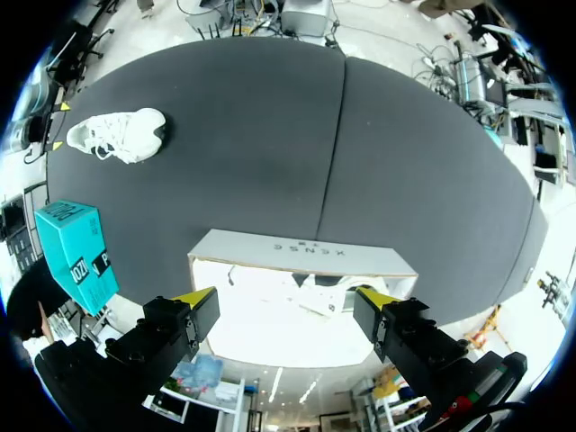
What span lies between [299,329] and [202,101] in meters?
0.449

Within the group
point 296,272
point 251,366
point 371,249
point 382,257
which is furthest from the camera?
point 251,366

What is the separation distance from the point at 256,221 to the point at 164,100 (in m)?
0.316

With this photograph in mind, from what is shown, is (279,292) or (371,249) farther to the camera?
(371,249)

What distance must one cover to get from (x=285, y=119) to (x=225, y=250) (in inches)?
9.19

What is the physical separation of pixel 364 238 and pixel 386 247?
61 mm

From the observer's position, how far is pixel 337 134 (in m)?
0.290

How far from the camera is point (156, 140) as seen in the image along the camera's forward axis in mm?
246

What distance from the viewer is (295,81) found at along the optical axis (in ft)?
0.854

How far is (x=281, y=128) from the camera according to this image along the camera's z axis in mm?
288

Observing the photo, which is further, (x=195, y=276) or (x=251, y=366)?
(x=251, y=366)

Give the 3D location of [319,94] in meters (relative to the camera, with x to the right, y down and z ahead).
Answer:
(0.053, -0.215, 0.267)

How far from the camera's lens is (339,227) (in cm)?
34.2

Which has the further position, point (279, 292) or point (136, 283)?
point (136, 283)

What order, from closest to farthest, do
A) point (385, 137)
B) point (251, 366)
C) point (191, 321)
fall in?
point (191, 321) → point (385, 137) → point (251, 366)

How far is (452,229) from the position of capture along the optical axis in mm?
346

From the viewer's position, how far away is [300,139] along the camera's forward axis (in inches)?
11.58

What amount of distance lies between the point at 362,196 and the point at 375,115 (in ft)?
0.504

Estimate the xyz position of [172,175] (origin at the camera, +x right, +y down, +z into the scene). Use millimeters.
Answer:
(-223, -88, 309)

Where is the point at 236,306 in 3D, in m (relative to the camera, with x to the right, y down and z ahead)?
(-0.087, 0.142, 0.284)

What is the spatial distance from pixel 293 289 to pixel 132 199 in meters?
0.395

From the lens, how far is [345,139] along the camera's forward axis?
292mm

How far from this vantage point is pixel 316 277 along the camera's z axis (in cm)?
29.1
